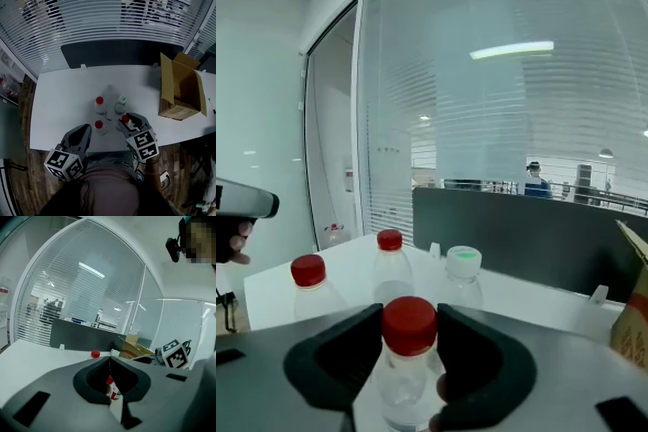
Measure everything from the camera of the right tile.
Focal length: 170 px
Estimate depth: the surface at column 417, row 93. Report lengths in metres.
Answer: 0.582
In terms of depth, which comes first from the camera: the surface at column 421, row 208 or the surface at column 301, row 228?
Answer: surface at column 421, row 208
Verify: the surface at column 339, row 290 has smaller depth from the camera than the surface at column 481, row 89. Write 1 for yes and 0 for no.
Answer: 1
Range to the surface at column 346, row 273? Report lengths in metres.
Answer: 0.462
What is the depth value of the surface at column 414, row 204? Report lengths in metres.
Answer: 0.615
